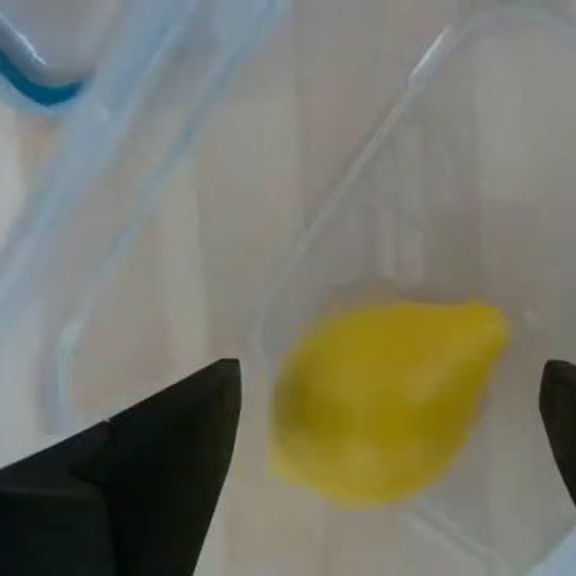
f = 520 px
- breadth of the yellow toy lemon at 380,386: 4.9 centimeters
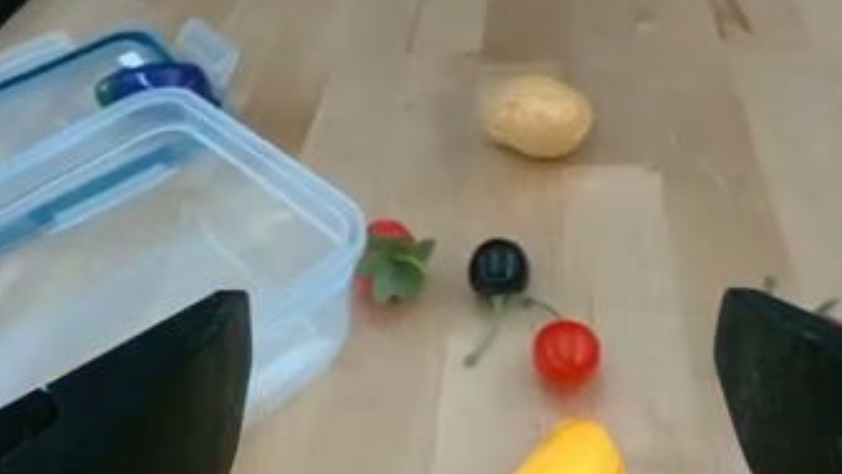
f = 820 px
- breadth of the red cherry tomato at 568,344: 2.4 centimeters
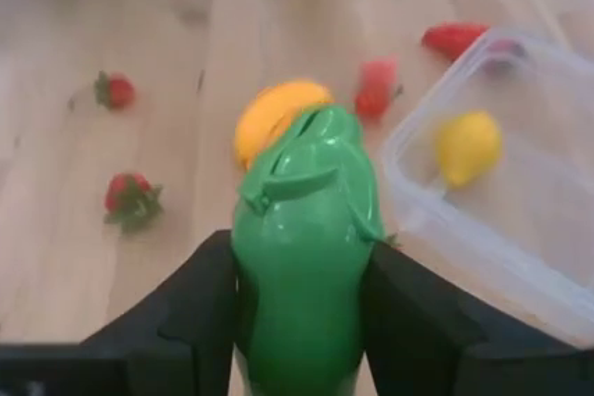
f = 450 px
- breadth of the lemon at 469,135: 4.6 centimeters
